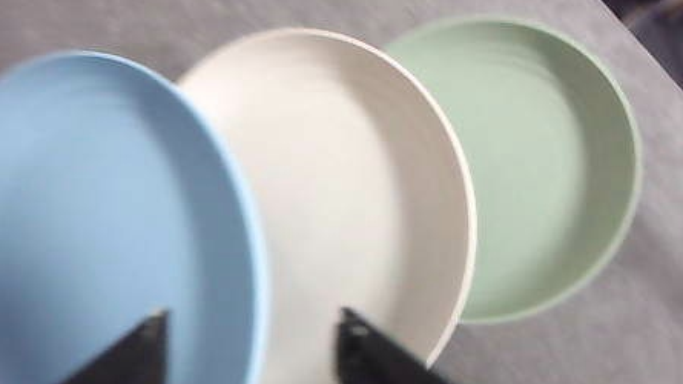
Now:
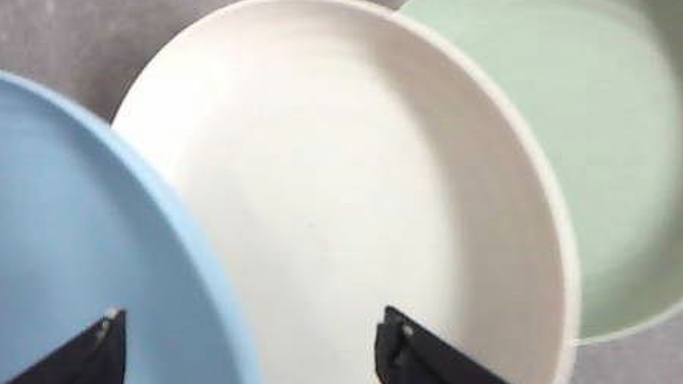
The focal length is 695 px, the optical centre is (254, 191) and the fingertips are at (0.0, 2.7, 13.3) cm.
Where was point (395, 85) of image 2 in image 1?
[365, 98]
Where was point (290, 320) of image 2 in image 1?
[274, 285]
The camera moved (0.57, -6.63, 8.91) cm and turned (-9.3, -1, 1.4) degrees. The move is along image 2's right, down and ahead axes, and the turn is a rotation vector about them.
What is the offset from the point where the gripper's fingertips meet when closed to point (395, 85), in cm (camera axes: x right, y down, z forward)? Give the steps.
In image 1: (365, 98)
Lens distortion: small
Corrected for the turn = (365, 98) rotated by (9.3, 1, -1.4) degrees = (378, -24)
Disparity in y = -24 - 85 = -109 px
Pixels from centre = -24 - 191 = -215 px
Depth = (focal length * move down - pixels from centre * move ahead) / disparity = (695 * (-6.63) - (-215) * 8.91) / (-109) = (-4607.85 - (-1915.65)) / (-109) = -2692.2 / (-109) = 24.7 cm
Right of the camera = (x - centre x) * depth / focal length = (395 - 254) * 24.7 / 695 = 5.0 cm
Down from the camera = (y - centre y) * depth / focal length = (85 - 191) * 24.7 / 695 = -3.8 cm
From the fingertips = (right, down, depth) - fingertips = (5.0, -3.8, 24.7) - (0.0, 2.7, 13.3) = (5.0, -6.5, 11.4) cm
Would the fingertips close on that exact spot? no
